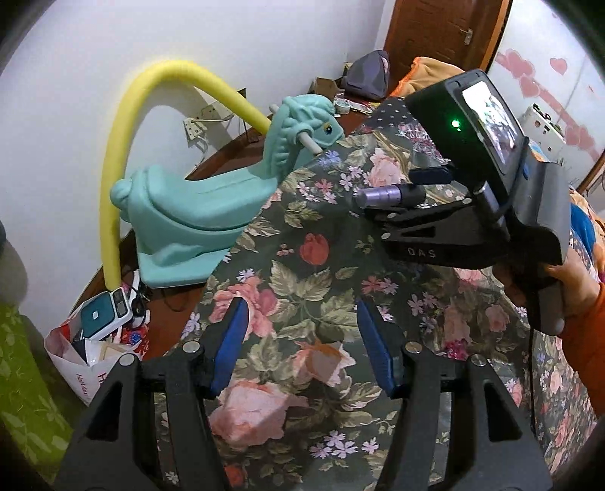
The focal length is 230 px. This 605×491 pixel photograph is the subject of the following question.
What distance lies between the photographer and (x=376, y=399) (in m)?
0.118

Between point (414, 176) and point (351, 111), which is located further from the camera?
point (351, 111)

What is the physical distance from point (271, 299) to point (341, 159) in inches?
5.77

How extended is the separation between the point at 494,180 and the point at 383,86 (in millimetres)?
1747

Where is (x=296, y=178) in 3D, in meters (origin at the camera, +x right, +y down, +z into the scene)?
(-0.006, -0.057, 0.199)

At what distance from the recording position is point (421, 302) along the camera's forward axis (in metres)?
0.152

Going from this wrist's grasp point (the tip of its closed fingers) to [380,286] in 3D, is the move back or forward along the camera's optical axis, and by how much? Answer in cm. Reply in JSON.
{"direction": "forward", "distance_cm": 2.4}

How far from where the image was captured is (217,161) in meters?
0.843

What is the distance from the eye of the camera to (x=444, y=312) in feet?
0.509

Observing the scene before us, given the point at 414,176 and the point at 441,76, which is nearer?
the point at 414,176

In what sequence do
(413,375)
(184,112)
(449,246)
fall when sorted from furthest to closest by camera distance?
(184,112), (449,246), (413,375)

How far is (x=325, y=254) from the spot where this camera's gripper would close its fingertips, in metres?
0.059

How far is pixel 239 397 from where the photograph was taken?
0.356 feet

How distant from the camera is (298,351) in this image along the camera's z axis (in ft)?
0.414

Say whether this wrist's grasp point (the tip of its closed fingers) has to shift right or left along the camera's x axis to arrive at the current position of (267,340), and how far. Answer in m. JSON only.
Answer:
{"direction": "left", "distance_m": 0.022}

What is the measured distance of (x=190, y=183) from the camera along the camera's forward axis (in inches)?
20.15

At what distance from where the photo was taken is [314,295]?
0.522 feet

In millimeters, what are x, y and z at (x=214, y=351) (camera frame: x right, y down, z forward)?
(-32, 39, 74)

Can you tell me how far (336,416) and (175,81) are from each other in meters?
0.763

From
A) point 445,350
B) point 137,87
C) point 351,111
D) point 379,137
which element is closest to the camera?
point 445,350

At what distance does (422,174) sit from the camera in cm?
20.2

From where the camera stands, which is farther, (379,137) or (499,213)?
(379,137)

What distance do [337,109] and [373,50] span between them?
4.613ft

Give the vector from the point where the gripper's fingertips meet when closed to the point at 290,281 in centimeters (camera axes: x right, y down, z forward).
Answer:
(-0.9, -0.7, 3.8)

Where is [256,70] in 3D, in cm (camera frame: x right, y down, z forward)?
(-18.9, -70.8, 73.9)

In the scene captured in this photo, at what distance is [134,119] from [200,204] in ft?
0.979

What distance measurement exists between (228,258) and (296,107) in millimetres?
389
